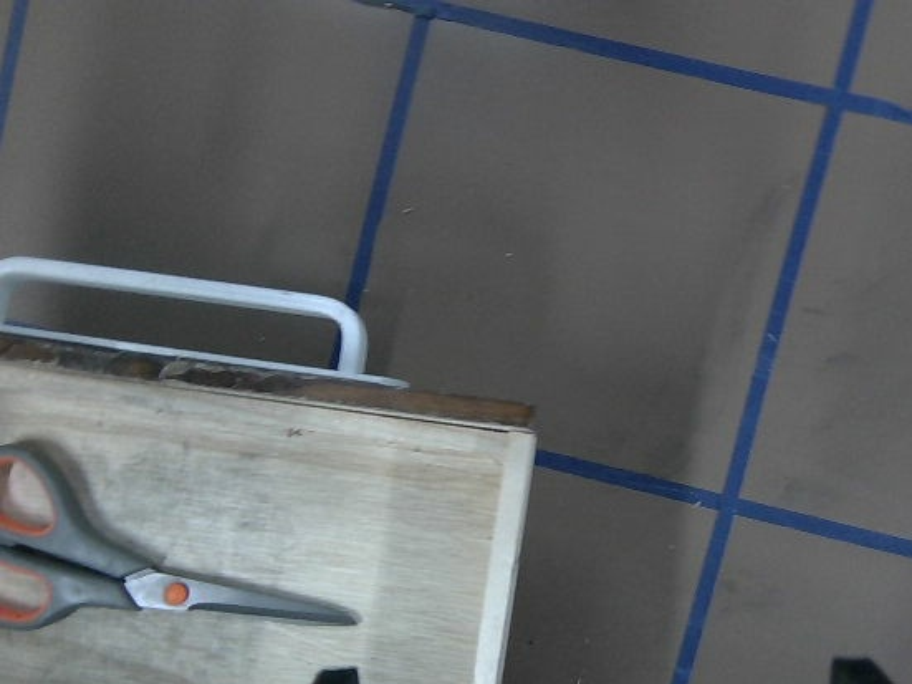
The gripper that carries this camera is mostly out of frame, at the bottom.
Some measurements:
How much farther forward along the gripper's axis is the scissors than the fingertips?
Answer: 7.0 inches
side-to-side offset of the scissors from fingertips
Answer: Left: 8.9 inches
